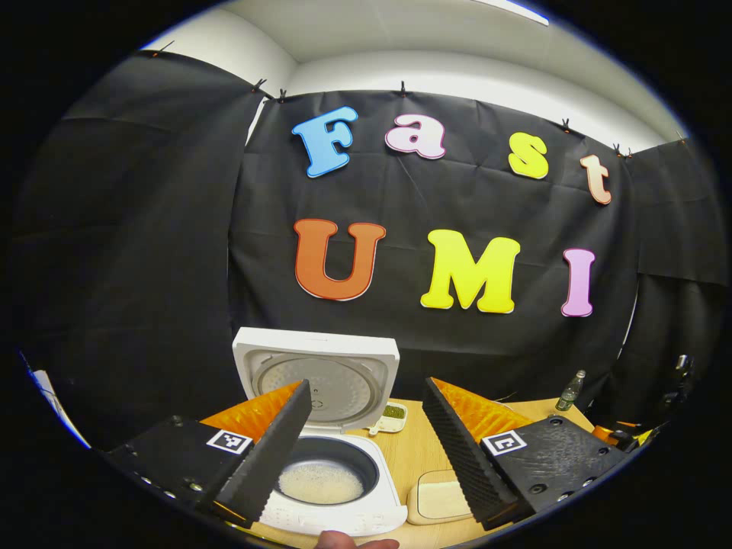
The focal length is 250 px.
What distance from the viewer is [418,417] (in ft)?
1.953

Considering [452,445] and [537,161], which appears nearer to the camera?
[452,445]

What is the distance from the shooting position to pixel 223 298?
772mm

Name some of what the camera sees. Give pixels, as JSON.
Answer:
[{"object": "rice tray", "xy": [441, 499]}, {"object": "rice cooker", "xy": [329, 473]}]

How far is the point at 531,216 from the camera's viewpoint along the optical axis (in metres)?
0.686

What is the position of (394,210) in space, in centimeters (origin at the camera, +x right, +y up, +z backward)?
(9.2, 23.8, -76.4)

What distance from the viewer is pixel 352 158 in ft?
2.518

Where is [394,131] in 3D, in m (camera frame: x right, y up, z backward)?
(0.095, 0.580, -0.728)

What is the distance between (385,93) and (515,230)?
0.792 metres

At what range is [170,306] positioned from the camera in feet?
1.905

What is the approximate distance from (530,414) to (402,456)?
0.485m

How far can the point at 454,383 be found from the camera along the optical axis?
749 mm

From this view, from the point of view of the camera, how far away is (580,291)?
65.3 cm

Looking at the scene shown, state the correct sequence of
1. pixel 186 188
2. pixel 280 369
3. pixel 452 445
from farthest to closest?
pixel 186 188, pixel 280 369, pixel 452 445

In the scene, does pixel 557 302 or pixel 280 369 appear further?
pixel 557 302

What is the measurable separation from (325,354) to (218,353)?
2.287ft

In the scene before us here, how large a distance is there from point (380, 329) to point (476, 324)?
0.321 meters

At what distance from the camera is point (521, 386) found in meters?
0.728
